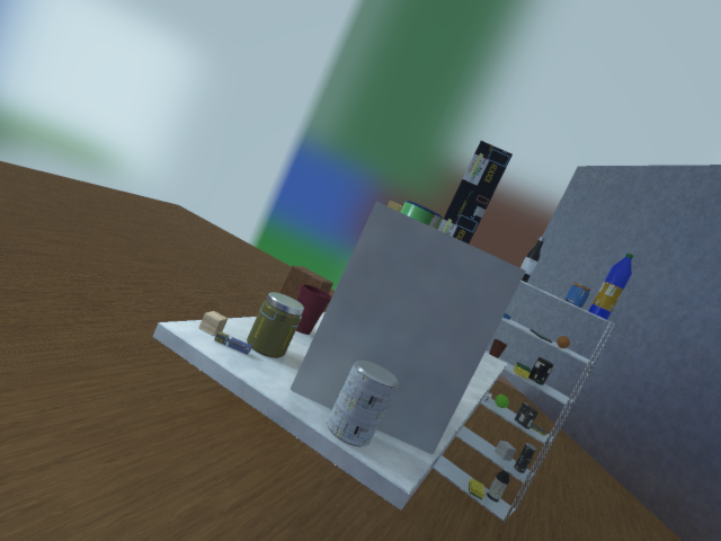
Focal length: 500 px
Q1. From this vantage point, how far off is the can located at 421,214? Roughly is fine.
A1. About 39 inches.

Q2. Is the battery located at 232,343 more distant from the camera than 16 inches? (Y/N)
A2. Y

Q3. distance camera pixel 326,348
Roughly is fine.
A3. 32 inches.

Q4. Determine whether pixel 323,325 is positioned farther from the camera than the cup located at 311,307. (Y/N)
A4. N

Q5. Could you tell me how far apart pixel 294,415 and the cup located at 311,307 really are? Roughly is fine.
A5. roughly 16 inches

